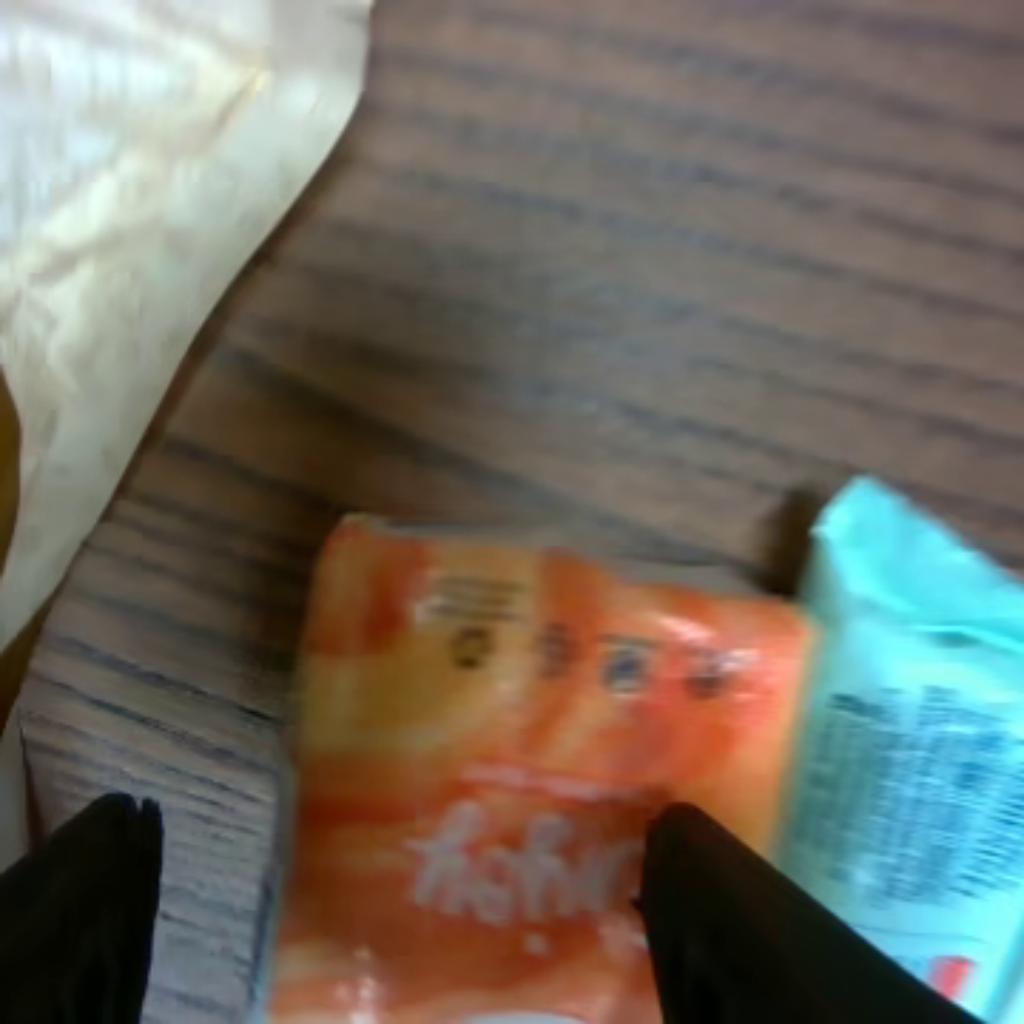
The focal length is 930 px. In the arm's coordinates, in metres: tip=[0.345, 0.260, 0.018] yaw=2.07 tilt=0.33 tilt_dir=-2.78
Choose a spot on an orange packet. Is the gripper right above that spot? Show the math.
Orange packet: pixel (544, 698)
Going straight down, the gripper lands at: (404, 847)
Gap right in the picture ~ 0.014 m
Gap up in the picture ~ 0.015 m
Picture right, in the arm's axes = (cos(yaw), sin(yaw)) = (cos(2.07), sin(2.07)) = (-0.479, 0.878)
Picture up, in the arm's axes = (-sin(yaw), cos(yaw)) = (-0.878, -0.479)
Move = gap right * picture right + gap up * picture up = 0.014 * (-0.479, 0.878) + 0.015 * (-0.878, -0.479) = (-0.020, 0.005) m
New position = tip + move = (0.345, 0.260) + (-0.020, 0.005) = (0.325, 0.265) m
Distance to move = sqrt((-0.020)**2 + 0.005**2) = 0.021 m
Lined up (within 0.02 m)? 0.021 >= 0.02, so no
